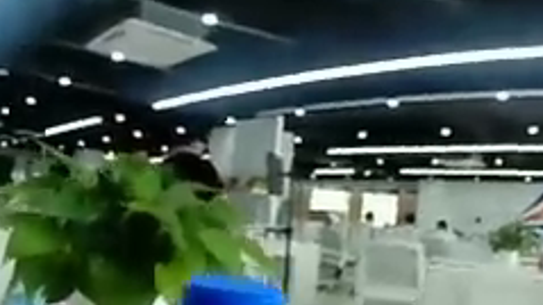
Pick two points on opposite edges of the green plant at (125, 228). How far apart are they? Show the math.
Physical size: about 18.3 cm
Edge pixels: (102, 165), (153, 304)
Apparent size = sqrt((153 - 102)^2 + (304 - 165)^2) = 148 px
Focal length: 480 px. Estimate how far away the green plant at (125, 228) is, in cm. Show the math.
Depth = focal length * physical size / apparent size = 480 * 18.3 / 148 = 59.4 cm
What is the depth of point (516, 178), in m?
4.675
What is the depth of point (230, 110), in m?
5.222
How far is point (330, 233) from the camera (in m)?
4.893
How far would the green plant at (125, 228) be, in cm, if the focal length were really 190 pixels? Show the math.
Depth = focal length * physical size / apparent size = 190 * 18.3 / 148 = 23.5 cm
